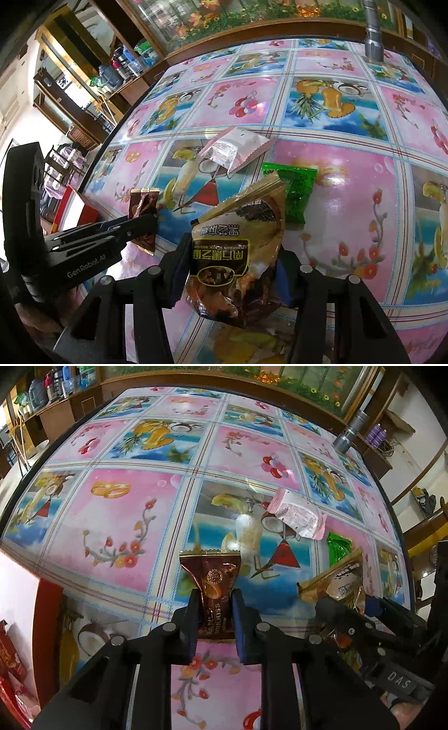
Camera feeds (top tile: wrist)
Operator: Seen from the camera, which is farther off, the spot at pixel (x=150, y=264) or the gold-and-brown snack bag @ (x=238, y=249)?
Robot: the spot at pixel (x=150, y=264)
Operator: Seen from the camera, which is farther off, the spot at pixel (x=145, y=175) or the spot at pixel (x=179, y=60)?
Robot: the spot at pixel (x=179, y=60)
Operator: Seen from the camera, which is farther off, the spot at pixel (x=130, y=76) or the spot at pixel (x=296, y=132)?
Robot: the spot at pixel (x=130, y=76)
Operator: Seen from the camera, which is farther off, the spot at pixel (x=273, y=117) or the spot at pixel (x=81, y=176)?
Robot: the spot at pixel (x=81, y=176)
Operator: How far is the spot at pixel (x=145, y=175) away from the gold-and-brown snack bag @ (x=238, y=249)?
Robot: About 193 mm.
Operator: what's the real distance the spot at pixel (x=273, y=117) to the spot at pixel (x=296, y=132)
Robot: Estimated: 39 mm.
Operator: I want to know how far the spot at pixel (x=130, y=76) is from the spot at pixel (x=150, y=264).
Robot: Just about 1737 mm.
